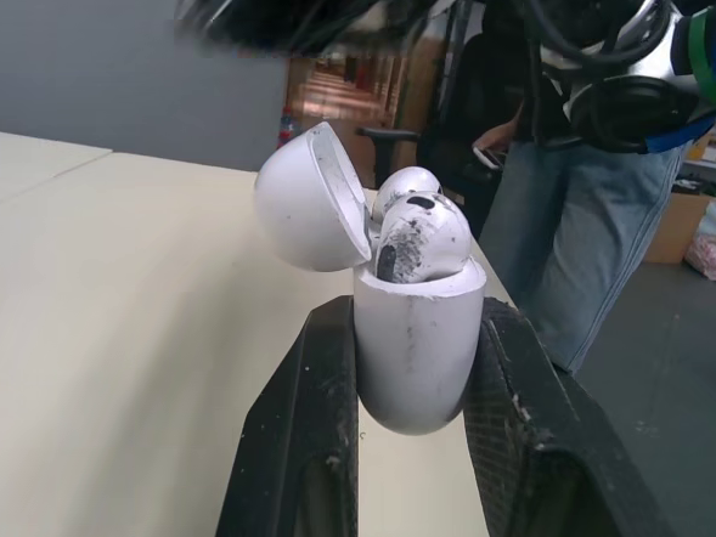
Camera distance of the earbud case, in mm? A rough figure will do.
69 mm
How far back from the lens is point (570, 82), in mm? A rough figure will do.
294 mm
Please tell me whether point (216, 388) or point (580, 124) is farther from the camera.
Point (580, 124)
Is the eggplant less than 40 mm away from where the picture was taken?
Can't see any eggplant
